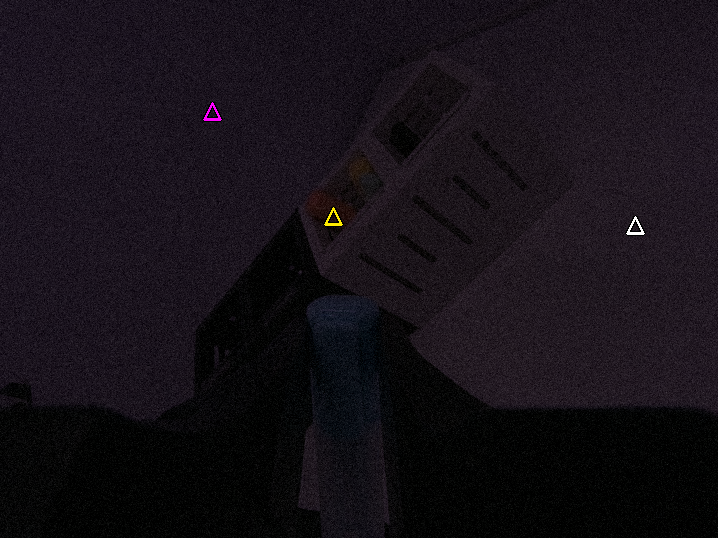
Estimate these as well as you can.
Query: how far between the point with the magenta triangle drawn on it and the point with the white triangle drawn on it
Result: Looks like 0.524 metres.
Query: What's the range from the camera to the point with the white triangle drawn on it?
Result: I'd estimate 0.318 metres.
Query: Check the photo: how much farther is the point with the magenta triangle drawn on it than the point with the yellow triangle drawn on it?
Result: Roughly 0.195 metres farther from the camera.
